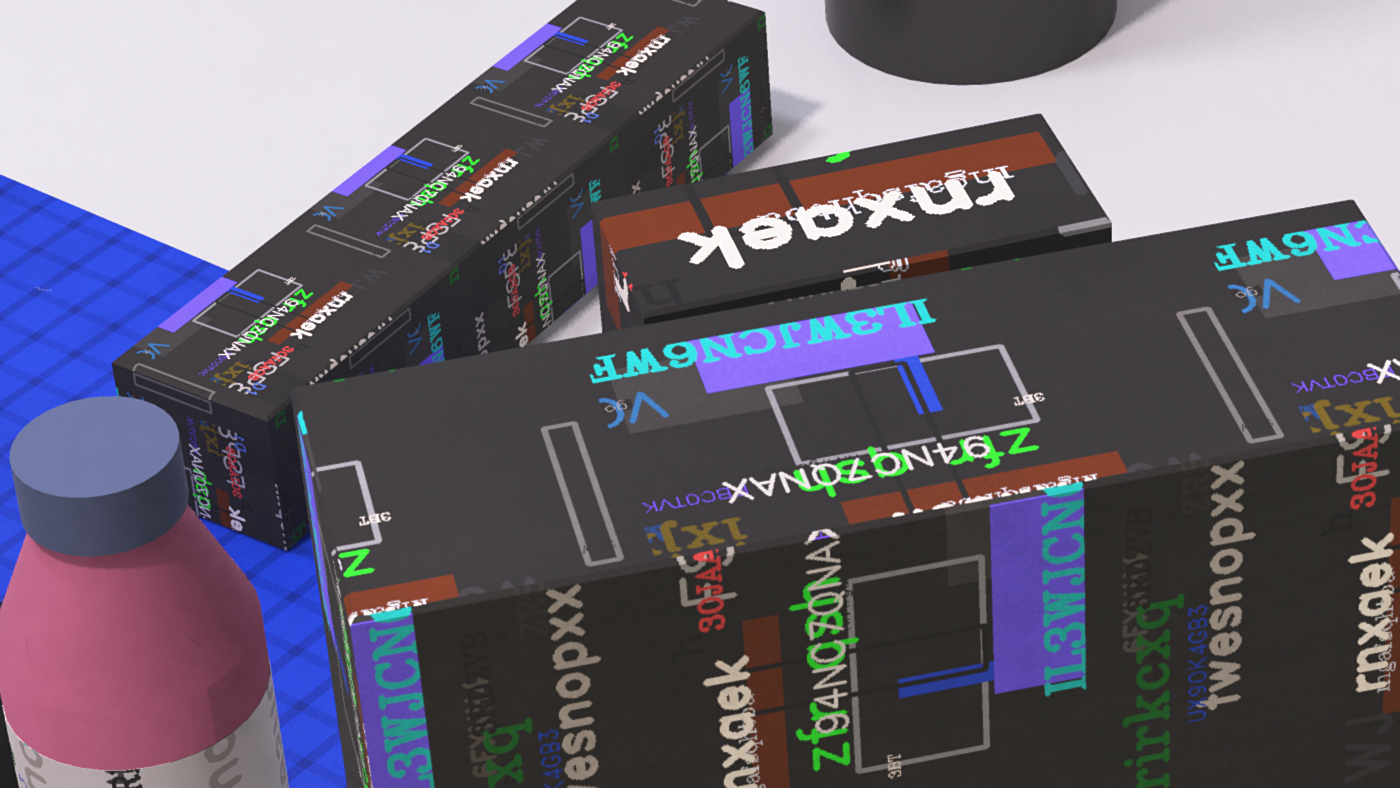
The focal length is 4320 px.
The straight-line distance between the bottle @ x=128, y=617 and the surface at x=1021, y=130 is 179 millimetres.
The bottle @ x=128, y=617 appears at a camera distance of 763 millimetres.
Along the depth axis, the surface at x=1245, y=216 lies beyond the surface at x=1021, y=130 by 280 millimetres.
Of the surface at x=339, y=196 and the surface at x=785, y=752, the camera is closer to the surface at x=785, y=752.
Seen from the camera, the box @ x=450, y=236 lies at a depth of 985 millimetres.
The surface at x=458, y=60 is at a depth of 1120 millimetres.
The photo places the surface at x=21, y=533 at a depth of 966 millimetres.
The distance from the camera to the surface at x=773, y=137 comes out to 1081 millimetres.
